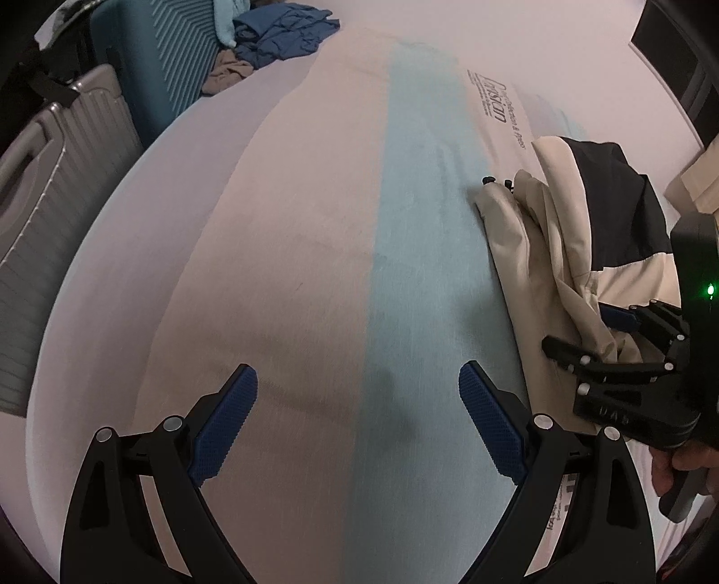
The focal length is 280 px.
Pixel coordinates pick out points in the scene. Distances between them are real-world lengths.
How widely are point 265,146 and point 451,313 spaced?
246mm

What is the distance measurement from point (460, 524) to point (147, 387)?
0.23m

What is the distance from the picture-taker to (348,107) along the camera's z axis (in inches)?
12.08

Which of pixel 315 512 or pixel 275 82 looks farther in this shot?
pixel 275 82

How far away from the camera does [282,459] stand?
0.466ft

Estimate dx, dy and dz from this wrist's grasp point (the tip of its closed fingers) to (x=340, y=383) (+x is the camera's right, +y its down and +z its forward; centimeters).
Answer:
(-1.0, 1.8, 3.6)

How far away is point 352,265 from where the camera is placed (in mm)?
203

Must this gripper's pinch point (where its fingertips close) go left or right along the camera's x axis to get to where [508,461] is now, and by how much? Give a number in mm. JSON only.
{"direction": "right", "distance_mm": 47}

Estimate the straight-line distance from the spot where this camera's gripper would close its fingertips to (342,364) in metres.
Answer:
0.04

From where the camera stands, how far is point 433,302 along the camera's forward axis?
0.655 feet

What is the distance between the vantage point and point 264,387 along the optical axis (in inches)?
6.26

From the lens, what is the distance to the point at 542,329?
183 millimetres

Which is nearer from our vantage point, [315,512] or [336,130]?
[315,512]

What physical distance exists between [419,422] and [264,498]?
0.359 ft

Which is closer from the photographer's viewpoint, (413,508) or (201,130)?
(413,508)

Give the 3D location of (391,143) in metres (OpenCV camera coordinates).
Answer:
(0.039, -0.179, 0.284)

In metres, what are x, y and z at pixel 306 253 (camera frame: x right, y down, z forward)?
(-0.038, -0.033, 0.202)

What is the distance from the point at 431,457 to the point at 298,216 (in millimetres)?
204

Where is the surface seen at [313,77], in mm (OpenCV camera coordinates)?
(-70, -352, 336)

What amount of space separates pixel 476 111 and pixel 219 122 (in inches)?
15.82

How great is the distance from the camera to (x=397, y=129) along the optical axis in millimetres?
301

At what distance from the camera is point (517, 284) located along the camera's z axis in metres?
0.20

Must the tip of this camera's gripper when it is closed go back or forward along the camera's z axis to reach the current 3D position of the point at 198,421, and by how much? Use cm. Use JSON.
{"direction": "back", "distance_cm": 6.0}

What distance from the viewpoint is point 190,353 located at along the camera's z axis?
0.519ft

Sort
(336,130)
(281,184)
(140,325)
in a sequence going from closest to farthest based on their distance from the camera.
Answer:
(140,325) → (281,184) → (336,130)

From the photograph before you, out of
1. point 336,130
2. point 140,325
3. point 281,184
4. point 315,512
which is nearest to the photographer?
point 315,512

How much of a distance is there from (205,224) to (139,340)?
10.8cm
